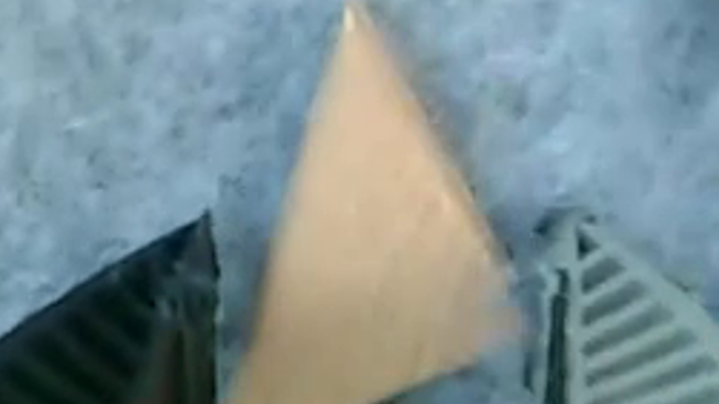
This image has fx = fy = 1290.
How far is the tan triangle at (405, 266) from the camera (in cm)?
11.7
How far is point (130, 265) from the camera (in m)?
0.112
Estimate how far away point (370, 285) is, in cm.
11.6
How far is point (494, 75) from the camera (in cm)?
11.4
